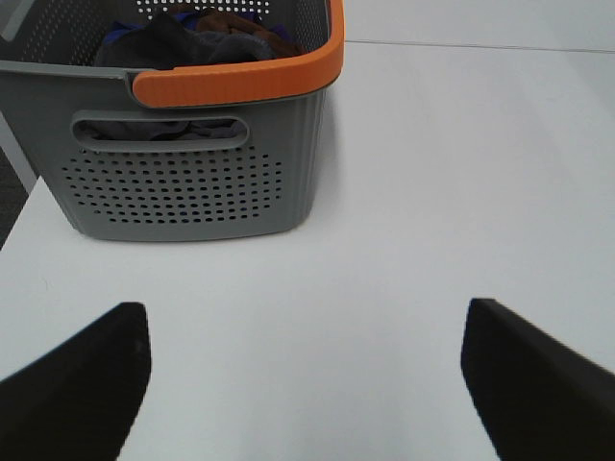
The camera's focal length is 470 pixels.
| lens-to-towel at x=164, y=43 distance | 46.8 cm |
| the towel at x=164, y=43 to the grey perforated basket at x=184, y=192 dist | 18.2 cm |
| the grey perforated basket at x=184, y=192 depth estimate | 37.3 cm |
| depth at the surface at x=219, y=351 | 36.5 cm |
